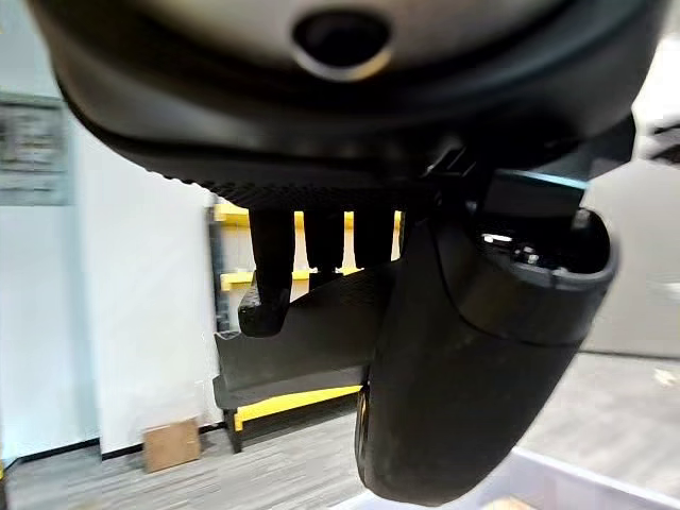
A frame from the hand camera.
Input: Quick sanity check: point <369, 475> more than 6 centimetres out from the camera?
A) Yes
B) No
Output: A)
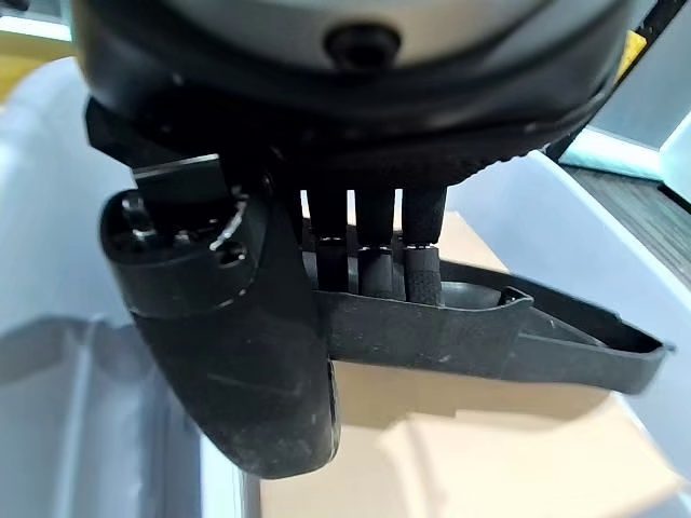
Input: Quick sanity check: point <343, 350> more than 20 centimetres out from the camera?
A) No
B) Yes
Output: A)
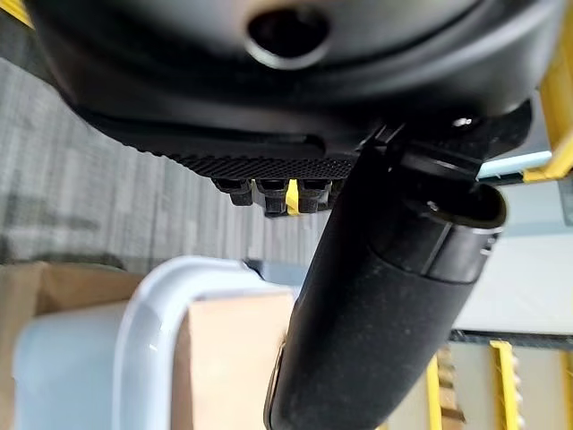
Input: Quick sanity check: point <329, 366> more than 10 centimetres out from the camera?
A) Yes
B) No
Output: B)
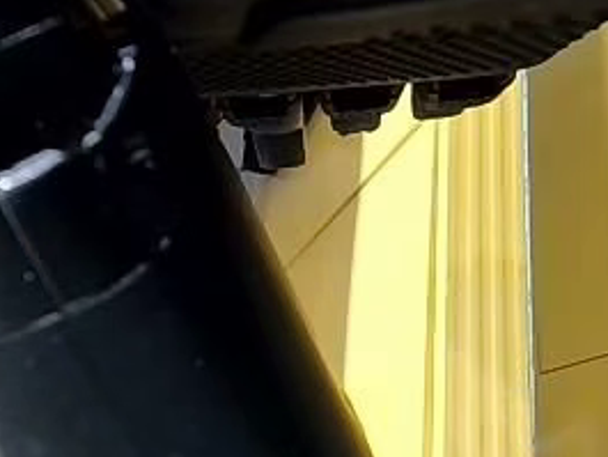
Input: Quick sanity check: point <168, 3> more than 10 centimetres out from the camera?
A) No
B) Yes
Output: A)
